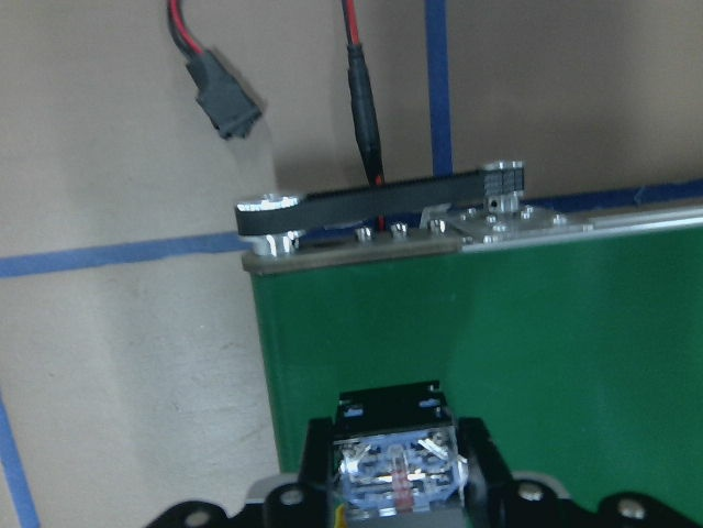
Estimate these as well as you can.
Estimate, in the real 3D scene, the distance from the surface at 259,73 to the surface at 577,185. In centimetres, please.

17.0 centimetres

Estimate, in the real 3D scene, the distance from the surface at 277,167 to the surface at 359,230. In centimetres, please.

7.2 centimetres

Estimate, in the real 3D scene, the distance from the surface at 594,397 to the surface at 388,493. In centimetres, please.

12.0 centimetres

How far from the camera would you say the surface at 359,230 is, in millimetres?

197 millimetres

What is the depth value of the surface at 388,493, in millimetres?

139 millimetres

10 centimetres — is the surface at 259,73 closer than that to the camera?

no

